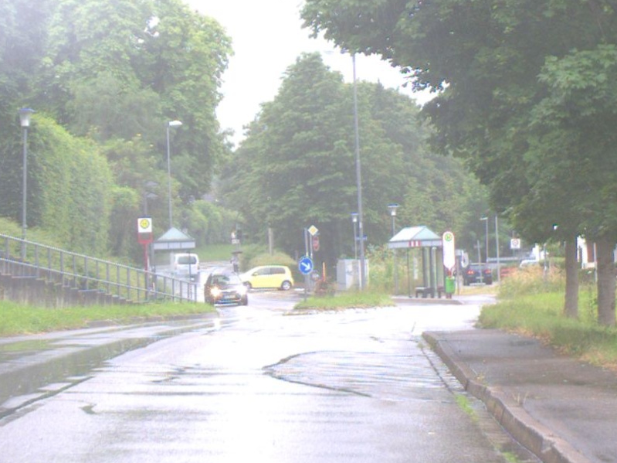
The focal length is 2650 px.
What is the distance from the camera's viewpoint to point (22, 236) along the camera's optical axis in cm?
6691

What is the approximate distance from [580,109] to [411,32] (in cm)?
414

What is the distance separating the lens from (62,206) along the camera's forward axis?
7928 cm

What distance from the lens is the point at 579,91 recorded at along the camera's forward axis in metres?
29.1

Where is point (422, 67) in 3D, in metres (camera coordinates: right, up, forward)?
(1.42, 2.04, 33.30)

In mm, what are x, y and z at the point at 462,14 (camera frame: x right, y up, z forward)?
(1818, 2536, 31200)

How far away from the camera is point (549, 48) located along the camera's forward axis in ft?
102

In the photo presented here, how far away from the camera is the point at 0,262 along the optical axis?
54172 millimetres

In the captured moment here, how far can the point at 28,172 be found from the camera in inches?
3111

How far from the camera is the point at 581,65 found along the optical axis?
2928 cm

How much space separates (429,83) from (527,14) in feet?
8.44

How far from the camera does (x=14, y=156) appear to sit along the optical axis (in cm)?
7907

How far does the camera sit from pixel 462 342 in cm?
3551

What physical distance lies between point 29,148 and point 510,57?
49.5 meters

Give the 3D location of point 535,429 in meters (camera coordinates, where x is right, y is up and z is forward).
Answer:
(1.56, -1.34, 18.26)
